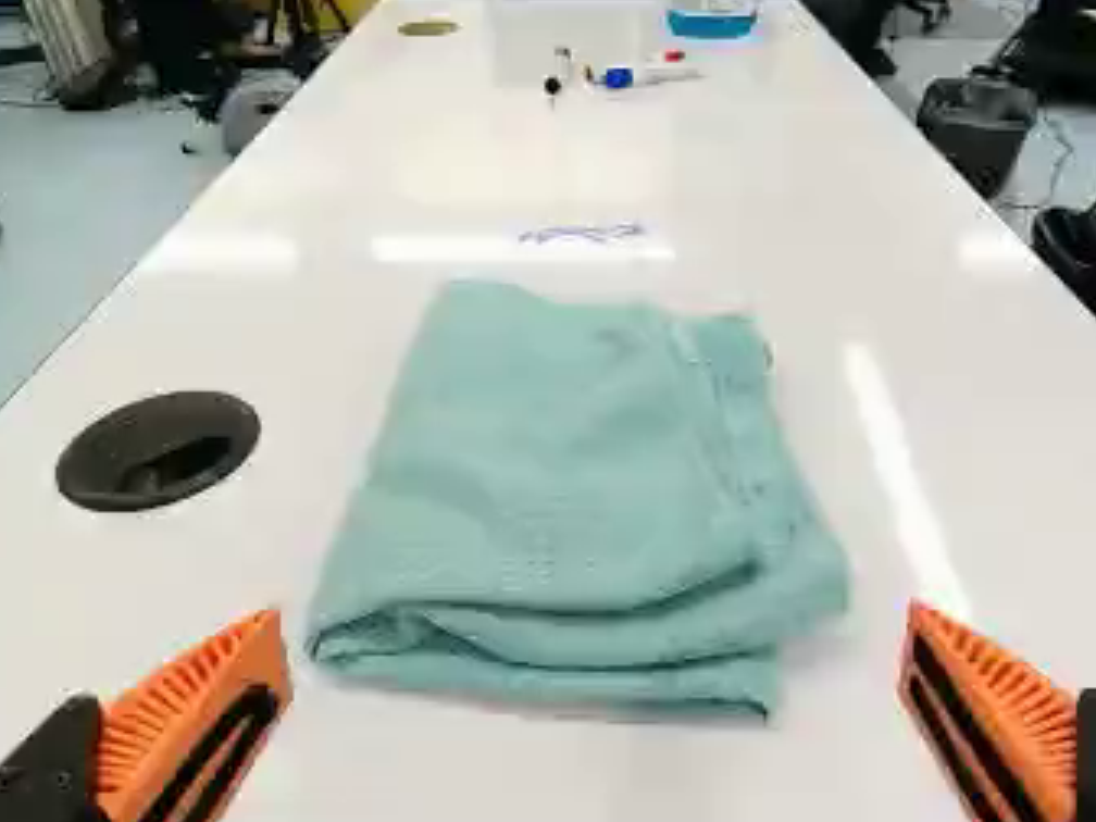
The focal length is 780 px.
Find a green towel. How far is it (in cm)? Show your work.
Pixel: (578, 523)
Endpoints: (366, 473), (834, 538)
Span in pixels = √((834 - 366)² + (538 - 473)²) = 472 px
Real span ≈ 17.5 cm
Depth = focal length · real span / span in pixels = 780 · 17.5 / 472 = 28.9 cm
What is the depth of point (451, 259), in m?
0.467
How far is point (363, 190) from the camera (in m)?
0.541
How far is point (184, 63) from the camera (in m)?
3.219
